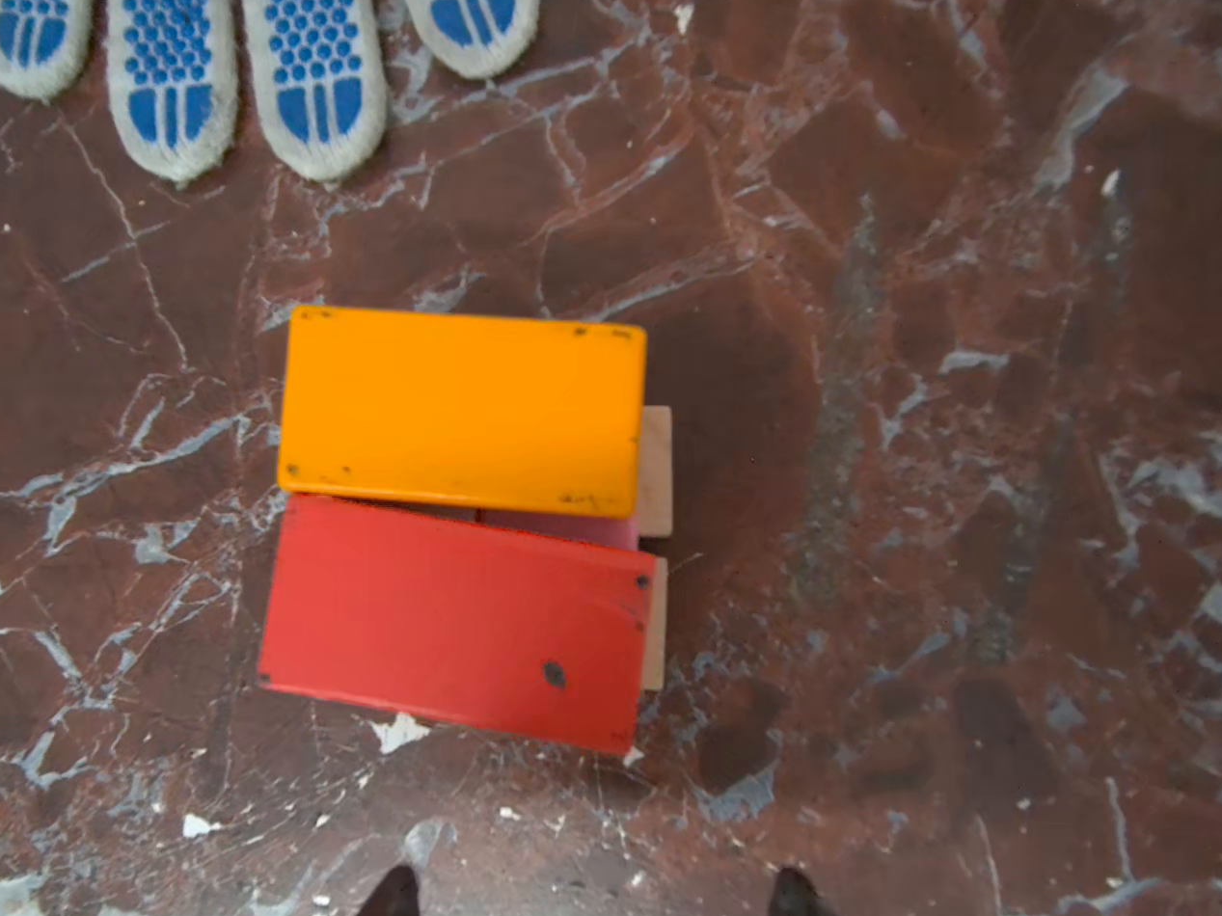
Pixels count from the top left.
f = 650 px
- length estimate for the red block located at [439, 619] (centimetres): 5.9
